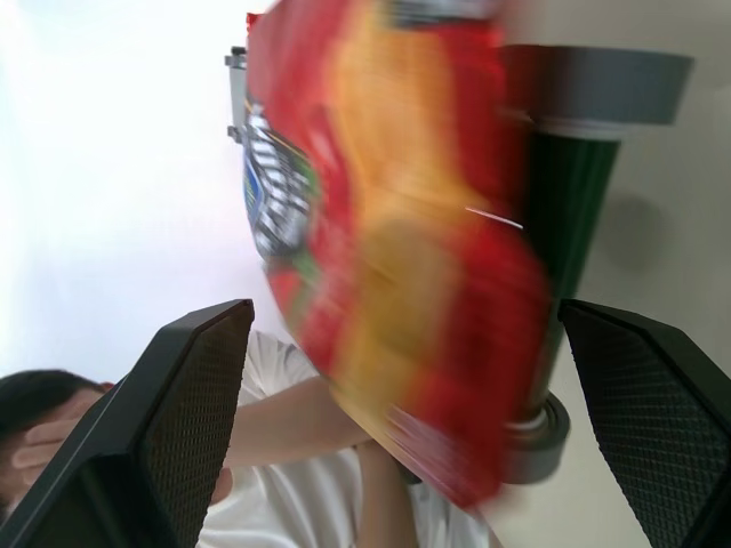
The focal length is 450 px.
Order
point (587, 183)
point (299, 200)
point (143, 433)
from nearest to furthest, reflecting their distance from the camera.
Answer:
point (143, 433)
point (587, 183)
point (299, 200)

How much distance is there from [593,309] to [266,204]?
117 millimetres

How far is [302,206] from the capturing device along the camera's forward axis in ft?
0.458

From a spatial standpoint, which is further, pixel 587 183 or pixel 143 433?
pixel 587 183

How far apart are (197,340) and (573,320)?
2.89 inches

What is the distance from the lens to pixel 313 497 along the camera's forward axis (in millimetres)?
666

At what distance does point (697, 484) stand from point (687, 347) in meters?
0.021

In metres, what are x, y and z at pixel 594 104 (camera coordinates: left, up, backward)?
(-0.041, 0.030, -0.079)

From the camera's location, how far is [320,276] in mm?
133

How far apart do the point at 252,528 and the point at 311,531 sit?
0.087 m

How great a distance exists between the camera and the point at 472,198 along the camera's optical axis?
76 mm

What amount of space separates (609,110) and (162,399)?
0.087 m

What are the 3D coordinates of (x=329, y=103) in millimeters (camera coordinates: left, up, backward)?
(9, 43, -111)

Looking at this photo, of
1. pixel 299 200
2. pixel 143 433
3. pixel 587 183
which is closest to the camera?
pixel 143 433

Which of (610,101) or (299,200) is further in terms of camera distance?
(299,200)

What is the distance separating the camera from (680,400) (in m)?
0.066

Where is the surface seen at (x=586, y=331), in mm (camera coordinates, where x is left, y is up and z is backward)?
(-44, -11, -90)

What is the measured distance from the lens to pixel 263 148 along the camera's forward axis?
15.4 centimetres

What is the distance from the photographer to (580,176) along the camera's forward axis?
3.45 inches

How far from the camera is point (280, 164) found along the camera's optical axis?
0.467 feet

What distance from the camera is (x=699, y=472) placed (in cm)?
6.2

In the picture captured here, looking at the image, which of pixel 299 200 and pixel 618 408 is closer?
pixel 618 408
